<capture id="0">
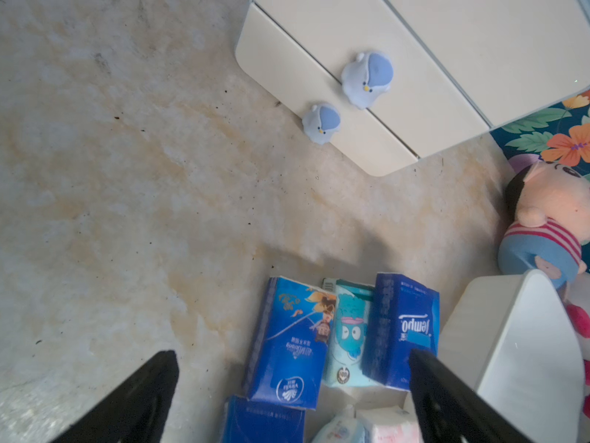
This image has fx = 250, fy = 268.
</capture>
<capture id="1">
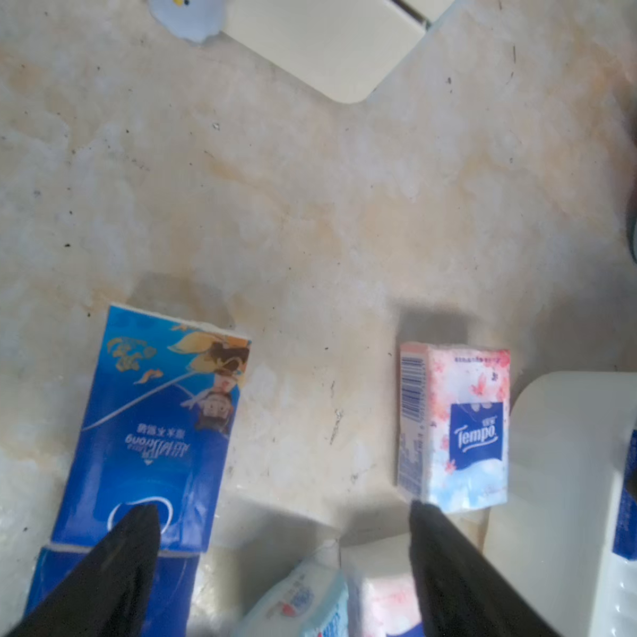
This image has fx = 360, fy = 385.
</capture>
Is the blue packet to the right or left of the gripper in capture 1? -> left
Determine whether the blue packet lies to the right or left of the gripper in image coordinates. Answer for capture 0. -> right
